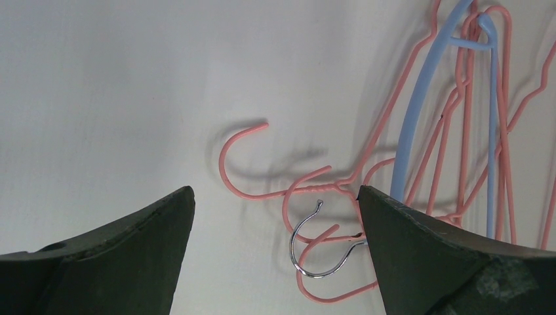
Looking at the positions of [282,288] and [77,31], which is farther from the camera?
[282,288]

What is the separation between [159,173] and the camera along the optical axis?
0.649 ft

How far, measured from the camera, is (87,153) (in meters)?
0.187

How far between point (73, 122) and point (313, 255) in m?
0.198

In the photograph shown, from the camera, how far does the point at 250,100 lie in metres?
0.210

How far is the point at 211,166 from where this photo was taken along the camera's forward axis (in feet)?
0.675

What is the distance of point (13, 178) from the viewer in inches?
7.00

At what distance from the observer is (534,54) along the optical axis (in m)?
0.269

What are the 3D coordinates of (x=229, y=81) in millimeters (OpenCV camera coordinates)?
(-37, -56, 206)

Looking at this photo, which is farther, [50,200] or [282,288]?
[282,288]

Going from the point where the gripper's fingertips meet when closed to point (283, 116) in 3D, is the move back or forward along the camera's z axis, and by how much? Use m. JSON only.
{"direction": "forward", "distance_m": 0.067}

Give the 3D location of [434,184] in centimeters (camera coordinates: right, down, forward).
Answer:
(13.9, 2.3, 25.1)

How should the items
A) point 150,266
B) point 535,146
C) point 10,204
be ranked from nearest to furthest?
1. point 150,266
2. point 10,204
3. point 535,146

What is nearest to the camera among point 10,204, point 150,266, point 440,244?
point 440,244

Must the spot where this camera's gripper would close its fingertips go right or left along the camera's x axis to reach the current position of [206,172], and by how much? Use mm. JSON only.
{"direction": "left", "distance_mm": 52}

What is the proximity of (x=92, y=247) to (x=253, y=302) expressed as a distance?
17.4 centimetres

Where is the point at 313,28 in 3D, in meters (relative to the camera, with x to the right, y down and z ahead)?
(0.027, -0.101, 0.218)

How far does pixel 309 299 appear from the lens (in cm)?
23.0

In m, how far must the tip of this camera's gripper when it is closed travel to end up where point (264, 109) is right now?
0.084

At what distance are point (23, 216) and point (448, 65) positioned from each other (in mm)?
344

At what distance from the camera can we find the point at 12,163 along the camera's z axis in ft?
0.582

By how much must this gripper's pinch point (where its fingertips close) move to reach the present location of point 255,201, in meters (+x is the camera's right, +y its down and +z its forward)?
(-0.017, 0.015, 0.065)

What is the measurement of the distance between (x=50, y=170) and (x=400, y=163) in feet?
0.825

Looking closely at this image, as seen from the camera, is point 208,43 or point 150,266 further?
point 208,43

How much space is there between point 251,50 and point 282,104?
0.148 feet

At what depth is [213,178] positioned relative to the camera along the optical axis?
0.678 ft

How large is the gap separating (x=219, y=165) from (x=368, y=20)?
0.548 feet
